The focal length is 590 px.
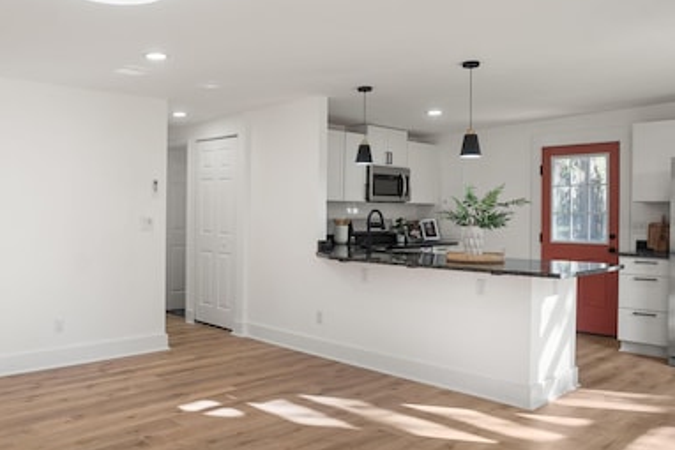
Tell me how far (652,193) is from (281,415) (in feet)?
14.2

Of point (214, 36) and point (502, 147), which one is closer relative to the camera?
point (214, 36)

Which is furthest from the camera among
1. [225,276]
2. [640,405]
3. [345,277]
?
[225,276]

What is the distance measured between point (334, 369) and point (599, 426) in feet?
6.56

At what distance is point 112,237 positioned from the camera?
5.16m

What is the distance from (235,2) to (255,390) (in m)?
2.76

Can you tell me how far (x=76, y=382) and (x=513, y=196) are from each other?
5.41m

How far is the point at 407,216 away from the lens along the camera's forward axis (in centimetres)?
802

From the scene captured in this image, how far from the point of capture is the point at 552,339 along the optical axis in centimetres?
453

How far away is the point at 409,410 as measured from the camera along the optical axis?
409 cm

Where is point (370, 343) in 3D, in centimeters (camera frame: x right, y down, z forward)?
(26, 103, 523)

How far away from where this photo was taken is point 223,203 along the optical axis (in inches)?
258

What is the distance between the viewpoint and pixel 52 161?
4.74 m

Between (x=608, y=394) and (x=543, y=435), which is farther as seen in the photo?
(x=608, y=394)

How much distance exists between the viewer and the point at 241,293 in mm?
6310

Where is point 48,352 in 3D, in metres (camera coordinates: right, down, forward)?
(-2.48, 1.10, 4.74)

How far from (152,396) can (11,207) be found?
1.98m

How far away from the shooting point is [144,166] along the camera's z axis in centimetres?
537

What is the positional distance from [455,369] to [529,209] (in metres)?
3.30

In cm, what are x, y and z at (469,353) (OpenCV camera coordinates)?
(96, 97, 460)

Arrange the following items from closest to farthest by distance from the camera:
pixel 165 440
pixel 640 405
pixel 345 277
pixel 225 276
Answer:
1. pixel 165 440
2. pixel 640 405
3. pixel 345 277
4. pixel 225 276

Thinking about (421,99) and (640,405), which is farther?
(421,99)

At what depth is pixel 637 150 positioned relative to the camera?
617 centimetres
